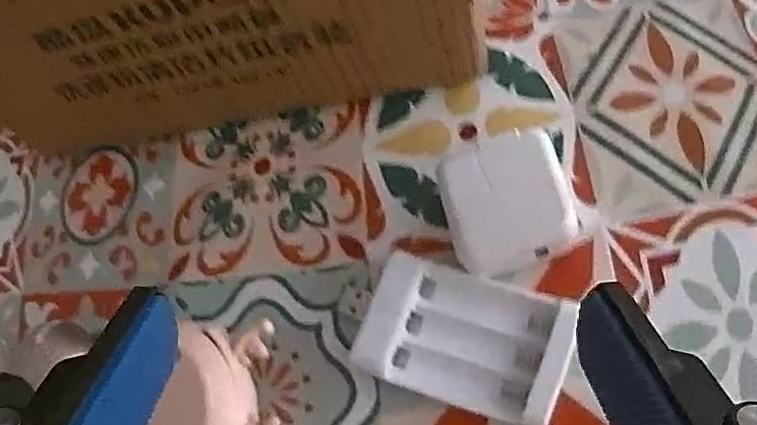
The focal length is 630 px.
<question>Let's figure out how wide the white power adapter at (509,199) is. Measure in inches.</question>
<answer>I'd estimate 1.7 inches.</answer>
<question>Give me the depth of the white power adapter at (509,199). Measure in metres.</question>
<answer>The depth is 0.212 metres.</answer>
